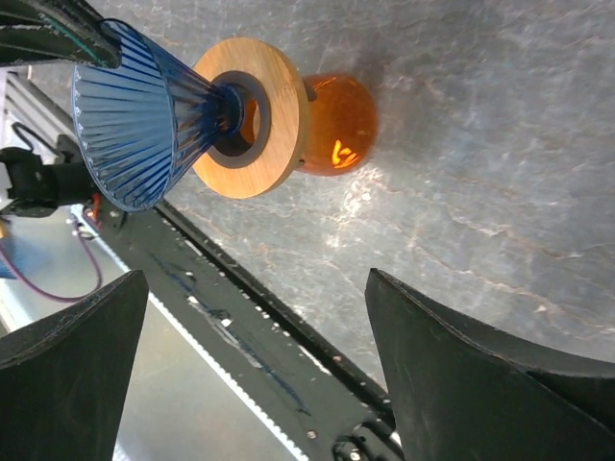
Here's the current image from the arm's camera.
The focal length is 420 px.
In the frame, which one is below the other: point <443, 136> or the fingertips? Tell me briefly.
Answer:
In the frame, the fingertips are below point <443, 136>.
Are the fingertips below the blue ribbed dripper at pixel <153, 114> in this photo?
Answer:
Yes.
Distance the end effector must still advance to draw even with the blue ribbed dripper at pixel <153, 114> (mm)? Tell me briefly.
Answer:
124 millimetres forward.
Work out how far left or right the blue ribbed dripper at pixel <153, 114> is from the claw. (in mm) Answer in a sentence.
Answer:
It comes to 59 millimetres to the left.
